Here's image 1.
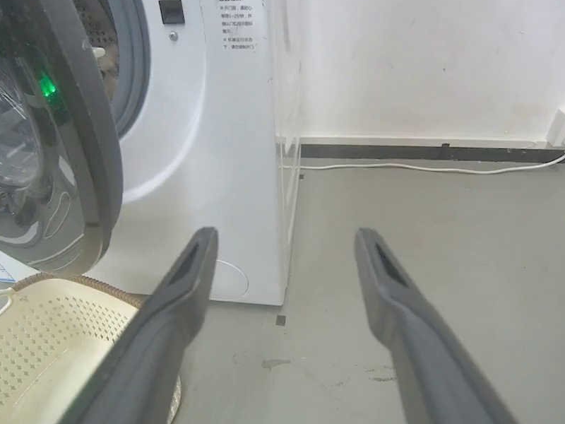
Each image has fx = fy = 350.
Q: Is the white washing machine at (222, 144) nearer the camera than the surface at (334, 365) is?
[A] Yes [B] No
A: A
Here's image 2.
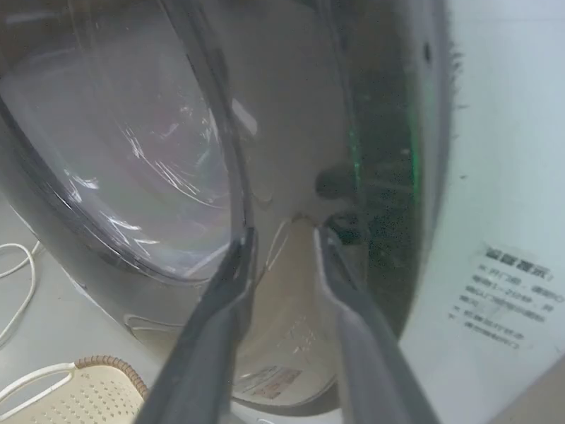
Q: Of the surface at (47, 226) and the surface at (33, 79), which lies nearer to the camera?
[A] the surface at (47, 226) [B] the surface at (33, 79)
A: B
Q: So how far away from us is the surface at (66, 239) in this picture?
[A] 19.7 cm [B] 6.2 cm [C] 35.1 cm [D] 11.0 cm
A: C
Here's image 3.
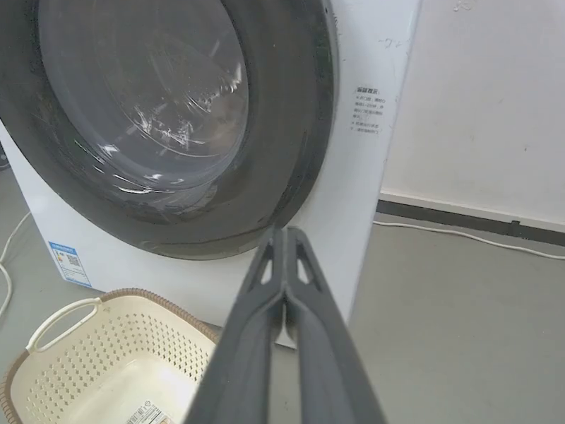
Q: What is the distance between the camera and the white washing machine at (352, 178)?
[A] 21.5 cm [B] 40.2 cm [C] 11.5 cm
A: B
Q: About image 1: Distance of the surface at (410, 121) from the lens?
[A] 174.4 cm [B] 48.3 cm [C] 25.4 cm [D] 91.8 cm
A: D
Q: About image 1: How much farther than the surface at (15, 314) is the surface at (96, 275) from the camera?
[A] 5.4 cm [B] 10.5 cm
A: B
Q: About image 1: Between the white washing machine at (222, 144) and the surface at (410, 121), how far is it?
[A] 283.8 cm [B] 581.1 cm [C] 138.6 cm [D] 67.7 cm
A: D
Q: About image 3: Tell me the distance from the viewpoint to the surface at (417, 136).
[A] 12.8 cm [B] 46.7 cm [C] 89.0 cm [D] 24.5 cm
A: C
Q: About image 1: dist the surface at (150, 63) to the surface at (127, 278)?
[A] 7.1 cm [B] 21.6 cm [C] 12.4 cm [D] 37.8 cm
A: D
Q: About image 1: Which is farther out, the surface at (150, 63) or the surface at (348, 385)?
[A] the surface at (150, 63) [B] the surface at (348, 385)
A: B
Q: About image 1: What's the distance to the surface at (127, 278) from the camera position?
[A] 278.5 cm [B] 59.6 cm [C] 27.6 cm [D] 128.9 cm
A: B
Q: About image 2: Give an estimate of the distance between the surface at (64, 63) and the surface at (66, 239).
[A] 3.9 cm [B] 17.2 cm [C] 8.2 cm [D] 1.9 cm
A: B
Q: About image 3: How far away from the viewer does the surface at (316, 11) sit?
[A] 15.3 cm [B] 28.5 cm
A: B
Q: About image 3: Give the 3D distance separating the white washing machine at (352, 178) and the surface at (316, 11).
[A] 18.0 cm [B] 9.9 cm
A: A
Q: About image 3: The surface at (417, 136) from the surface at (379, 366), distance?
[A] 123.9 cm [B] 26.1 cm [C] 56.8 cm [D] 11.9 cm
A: C
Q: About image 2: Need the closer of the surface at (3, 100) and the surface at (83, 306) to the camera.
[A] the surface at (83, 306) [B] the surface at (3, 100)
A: B
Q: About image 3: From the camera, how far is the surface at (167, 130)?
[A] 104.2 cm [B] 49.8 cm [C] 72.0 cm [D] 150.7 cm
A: B
